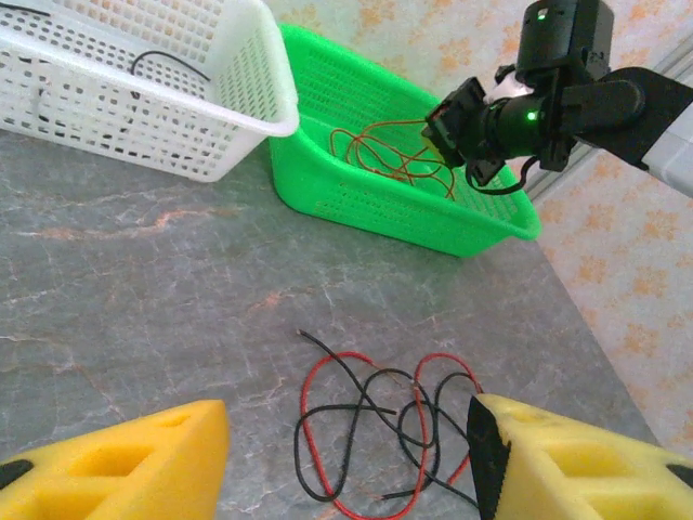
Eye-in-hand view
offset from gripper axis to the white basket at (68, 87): Left 19 cm and up 5 cm.
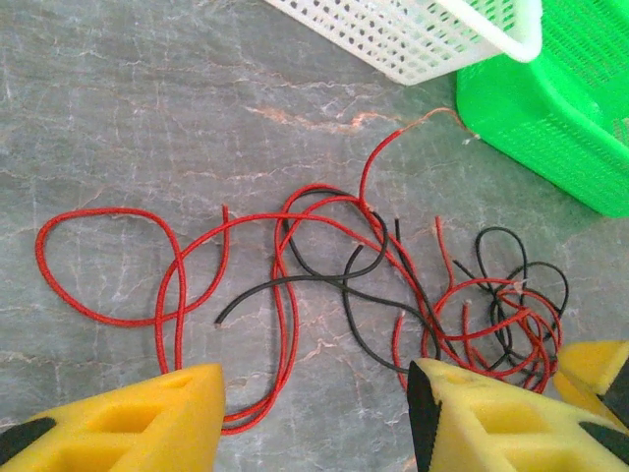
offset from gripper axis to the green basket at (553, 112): Right 19 cm and up 3 cm.
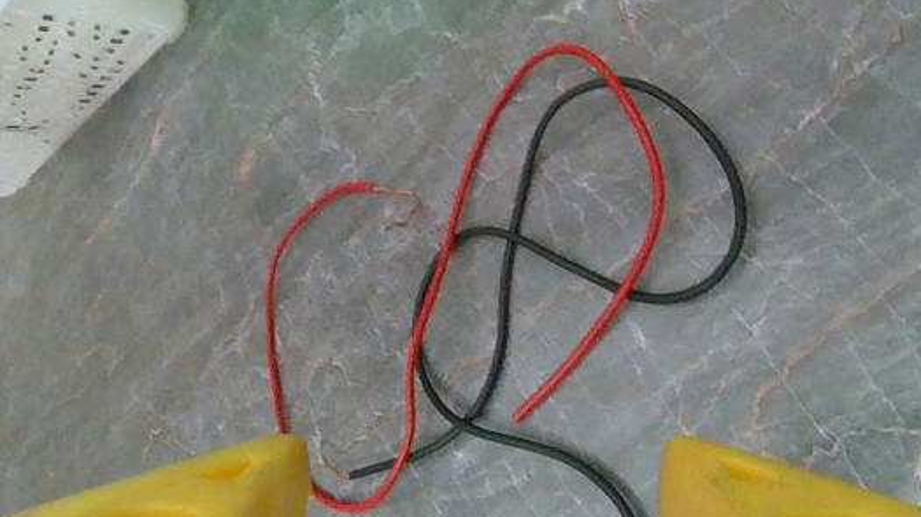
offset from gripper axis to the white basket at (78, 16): Left 23 cm and up 0 cm.
